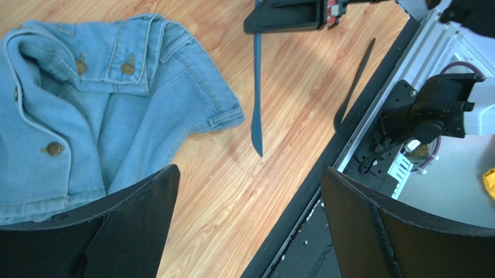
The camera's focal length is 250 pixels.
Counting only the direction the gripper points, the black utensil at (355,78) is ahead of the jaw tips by 31.1 centimetres.
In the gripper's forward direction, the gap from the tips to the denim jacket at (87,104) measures 16.0 centimetres.
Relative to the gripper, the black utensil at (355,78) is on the right.
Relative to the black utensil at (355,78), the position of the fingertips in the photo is lower.
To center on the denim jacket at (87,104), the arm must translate left.
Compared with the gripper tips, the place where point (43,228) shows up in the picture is lower.
